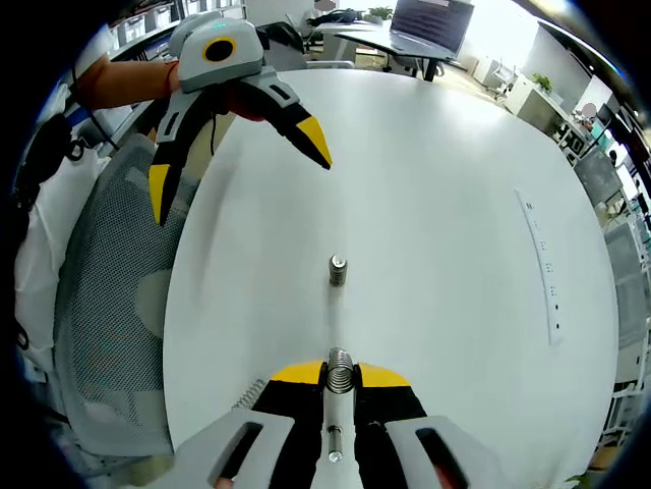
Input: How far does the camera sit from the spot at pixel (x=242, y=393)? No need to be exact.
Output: The z-distance from the camera to the spot at pixel (x=242, y=393) is 19 cm.
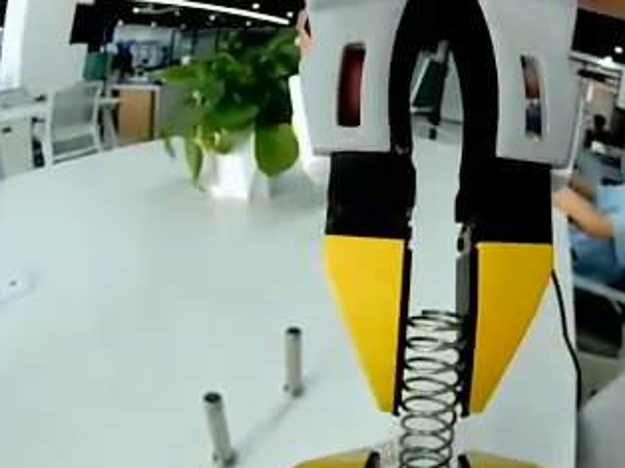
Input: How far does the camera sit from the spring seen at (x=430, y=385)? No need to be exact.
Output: The z-distance from the camera to the spring seen at (x=430, y=385) is 10 cm.
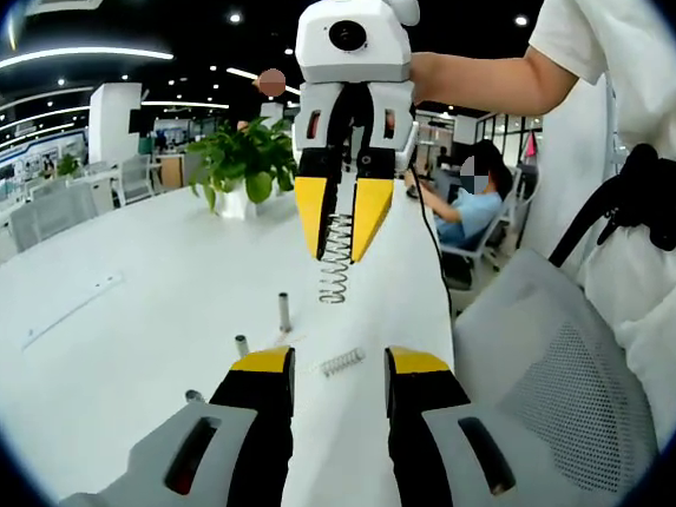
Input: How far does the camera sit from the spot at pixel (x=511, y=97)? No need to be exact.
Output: The z-distance from the camera to the spot at pixel (x=511, y=97) is 20 cm.
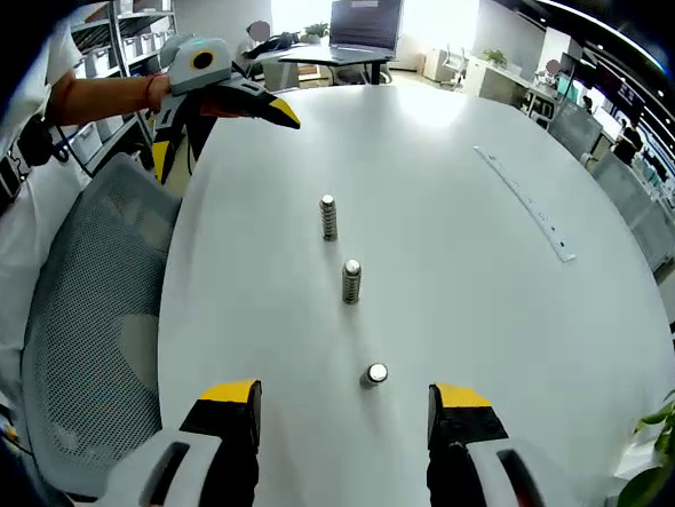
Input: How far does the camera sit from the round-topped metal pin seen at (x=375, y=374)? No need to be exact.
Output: The z-distance from the camera to the round-topped metal pin seen at (x=375, y=374) is 14 cm.
